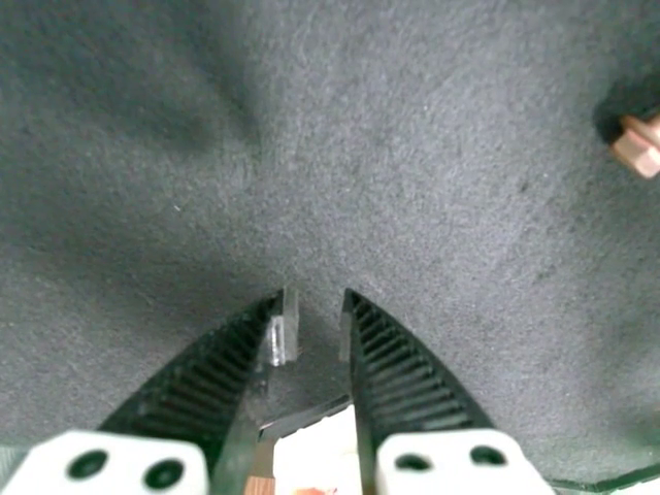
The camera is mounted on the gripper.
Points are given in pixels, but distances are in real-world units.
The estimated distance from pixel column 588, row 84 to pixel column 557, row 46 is 15mm.
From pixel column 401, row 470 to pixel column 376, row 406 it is 16mm.
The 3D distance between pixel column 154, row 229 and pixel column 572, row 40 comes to 133mm.
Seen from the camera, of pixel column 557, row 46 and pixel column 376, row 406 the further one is pixel column 557, row 46.
